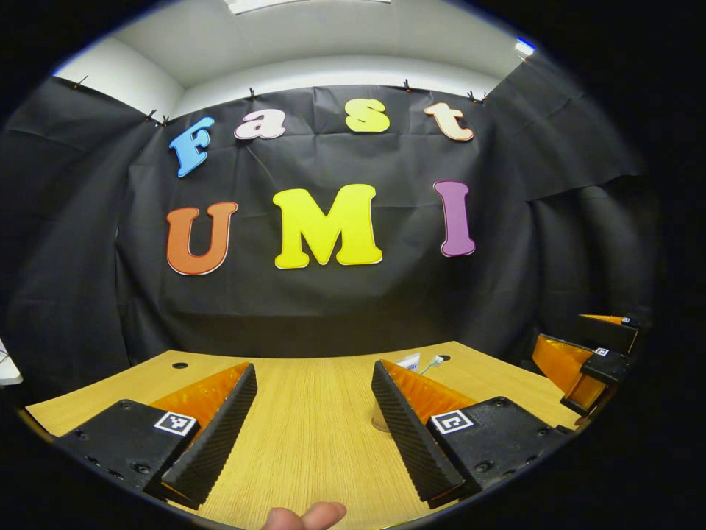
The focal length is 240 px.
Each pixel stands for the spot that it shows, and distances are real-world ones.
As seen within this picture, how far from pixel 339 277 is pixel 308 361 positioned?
0.877 feet

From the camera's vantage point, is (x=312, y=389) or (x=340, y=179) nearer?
(x=312, y=389)

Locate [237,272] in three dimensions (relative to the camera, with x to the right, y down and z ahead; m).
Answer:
(-0.314, 0.023, 0.585)

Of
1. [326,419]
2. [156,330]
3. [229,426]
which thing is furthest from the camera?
[156,330]

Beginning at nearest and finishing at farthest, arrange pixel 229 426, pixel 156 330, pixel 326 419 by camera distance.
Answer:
pixel 229 426
pixel 326 419
pixel 156 330

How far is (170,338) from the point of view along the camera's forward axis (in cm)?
54.0

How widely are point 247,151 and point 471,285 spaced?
32.46 inches

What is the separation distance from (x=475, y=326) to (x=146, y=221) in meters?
1.110

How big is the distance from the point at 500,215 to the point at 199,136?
102.5cm

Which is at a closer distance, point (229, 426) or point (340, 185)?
point (229, 426)

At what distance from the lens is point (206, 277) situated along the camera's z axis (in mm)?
567

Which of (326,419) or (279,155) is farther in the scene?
(279,155)

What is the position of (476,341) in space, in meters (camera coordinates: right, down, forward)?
(0.393, 0.261, 0.622)

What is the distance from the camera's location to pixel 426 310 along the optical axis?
0.628m

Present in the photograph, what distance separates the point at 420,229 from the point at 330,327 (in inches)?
15.07

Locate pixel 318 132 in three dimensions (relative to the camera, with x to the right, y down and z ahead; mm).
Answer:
(-92, -469, 623)

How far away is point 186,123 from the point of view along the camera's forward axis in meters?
0.567

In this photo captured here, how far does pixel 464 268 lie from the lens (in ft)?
2.068

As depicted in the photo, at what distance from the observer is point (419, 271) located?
2.044 feet

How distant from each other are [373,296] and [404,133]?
0.582 metres

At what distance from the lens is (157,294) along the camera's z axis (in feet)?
1.766

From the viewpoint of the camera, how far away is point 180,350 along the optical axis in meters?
0.539

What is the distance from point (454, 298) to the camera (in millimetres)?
636
